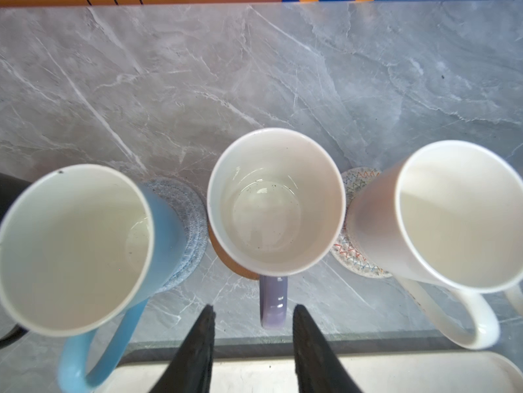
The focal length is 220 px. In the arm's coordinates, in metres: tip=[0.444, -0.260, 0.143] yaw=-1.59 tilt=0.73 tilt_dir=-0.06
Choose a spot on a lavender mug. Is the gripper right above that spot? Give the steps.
Lavender mug: pixel (276, 200)
Where the gripper would land: (247, 284)
Gap right in the picture ≈ 0.029 m
Gap up in the picture ≈ 0.076 m
Picture right, in the arm's axes = (cos(yaw), sin(yaw)) = (cos(-1.59), sin(-1.59)) = (-0.019, -1.000)
Picture up, in the arm's axes = (-sin(yaw), cos(yaw)) = (1.000, -0.019)
Move = gap right · picture right + gap up · picture up = 0.029 · (-0.019, -1.000) + 0.076 · (1.000, -0.019) = (0.075, -0.030) m
New position = tip + move = (0.444, -0.260) + (0.075, -0.030) = (0.519, -0.290) m
Length of the move = √(0.075² + (-0.030)²) = 0.081 m
Lined up (within 0.02 m)? 0.081 ≥ 0.02, so no
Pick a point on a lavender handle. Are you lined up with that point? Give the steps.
Lavender handle: pixel (274, 306)
Where the gripper would land: (247, 284)
Gap right in the picture ≈ 0.015 m
Gap up in the picture ≈ -0.004 m
Picture right, in the arm's axes = (cos(yaw), sin(yaw)) = (cos(-1.59), sin(-1.59)) = (-0.019, -1.000)
Picture up, in the arm's axes = (-sin(yaw), cos(yaw)) = (1.000, -0.019)
Move = gap right · picture right + gap up · picture up = 0.015 · (-0.019, -1.000) + (-0.004) · (1.000, -0.019) = (-0.004, -0.015) m
New position = tip + move = (0.444, -0.260) + (-0.004, -0.015) = (0.440, -0.275) m
Length of the move = √((-0.004)² + (-0.015)²) = 0.016 m
Lined up (within 0.02 m)? 0.016 < 0.02, so yes
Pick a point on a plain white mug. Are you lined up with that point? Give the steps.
Plain white mug: pixel (457, 218)
Where the gripper would land: (247, 284)
Gap right in the picture ≈ 0.159 m
Gap up in the picture ≈ 0.050 m
Picture right, in the arm's axes = (cos(yaw), sin(yaw)) = (cos(-1.59), sin(-1.59)) = (-0.019, -1.000)
Picture up, in the arm's axes = (-sin(yaw), cos(yaw)) = (1.000, -0.019)
Move = gap right · picture right + gap up · picture up = 0.159 · (-0.019, -1.000) + 0.050 · (1.000, -0.019) = (0.047, -0.160) m
New position = tip + move = (0.444, -0.260) + (0.047, -0.160) = (0.491, -0.420) m
Length of the move = √(0.047² + (-0.160)²) = 0.167 m
Lined up (within 0.02 m)? 0.167 ≥ 0.02, so no
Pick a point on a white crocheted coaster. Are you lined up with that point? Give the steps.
White crocheted coaster: pixel (352, 251)
Where the gripper would land: (247, 284)
Gap right in the picture ≈ 0.104 m
Gap up in the picture ≈ 0.029 m
Picture right, in the arm's axes = (cos(yaw), sin(yaw)) = (cos(-1.59), sin(-1.59)) = (-0.019, -1.000)
Picture up, in the arm's axes = (-sin(yaw), cos(yaw)) = (1.000, -0.019)
Move = gap right · picture right + gap up · picture up = 0.104 · (-0.019, -1.000) + 0.029 · (1.000, -0.019) = (0.027, -0.105) m
New position = tip + move = (0.444, -0.260) + (0.027, -0.105) = (0.471, -0.365) m
Length of the move = √(0.027² + (-0.105)²) = 0.108 m
Lined up (within 0.02 m)? 0.108 ≥ 0.02, so no
